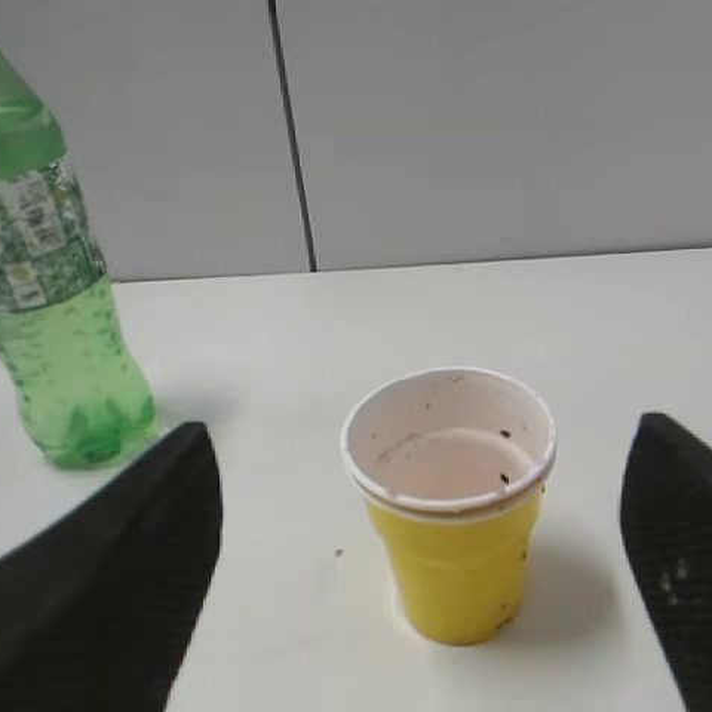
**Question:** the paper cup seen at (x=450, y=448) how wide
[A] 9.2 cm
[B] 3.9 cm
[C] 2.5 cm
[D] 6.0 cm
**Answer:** [D]

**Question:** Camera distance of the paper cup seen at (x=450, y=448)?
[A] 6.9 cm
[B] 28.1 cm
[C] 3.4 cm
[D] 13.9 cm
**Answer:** [B]

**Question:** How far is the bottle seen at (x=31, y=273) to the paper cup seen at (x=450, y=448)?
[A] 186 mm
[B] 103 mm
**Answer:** [A]

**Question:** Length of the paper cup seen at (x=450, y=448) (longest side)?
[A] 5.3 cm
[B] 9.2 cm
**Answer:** [B]

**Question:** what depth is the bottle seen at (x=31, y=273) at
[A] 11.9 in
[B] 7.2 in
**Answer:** [A]

